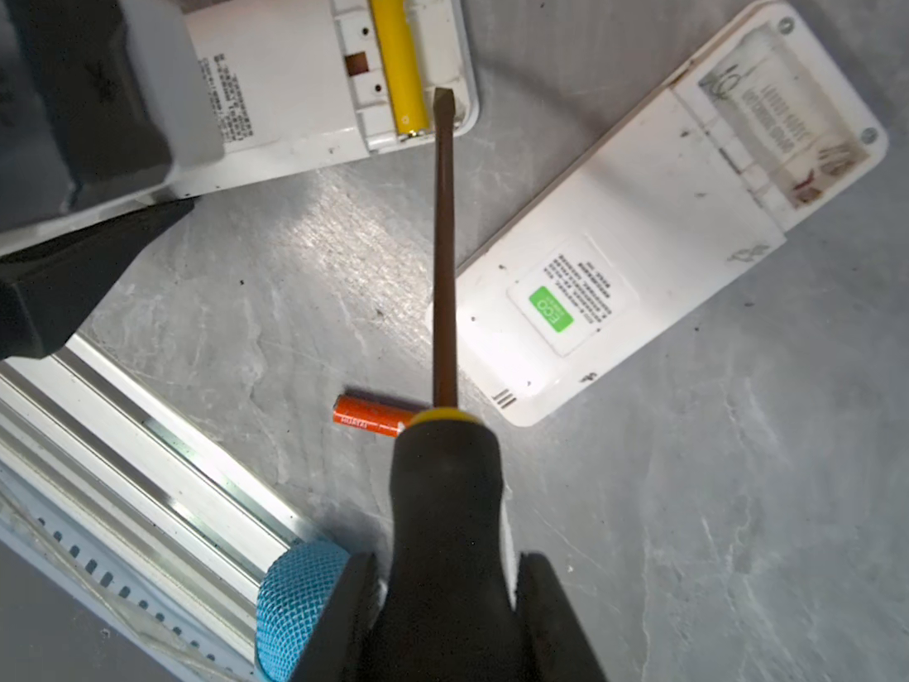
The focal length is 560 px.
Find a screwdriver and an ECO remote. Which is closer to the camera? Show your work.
Screwdriver: at (444, 488), depth ≈ 8.5 cm
ECO remote: at (635, 213), depth ≈ 16.6 cm
Depths: 8.5 < 16.6
Closer: screwdriver
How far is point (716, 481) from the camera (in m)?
0.20
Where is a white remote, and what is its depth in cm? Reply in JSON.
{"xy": [273, 75], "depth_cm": 17.6}
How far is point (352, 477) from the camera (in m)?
0.23
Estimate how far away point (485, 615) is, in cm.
7.3
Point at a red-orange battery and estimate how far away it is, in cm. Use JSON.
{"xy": [365, 412], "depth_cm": 21.5}
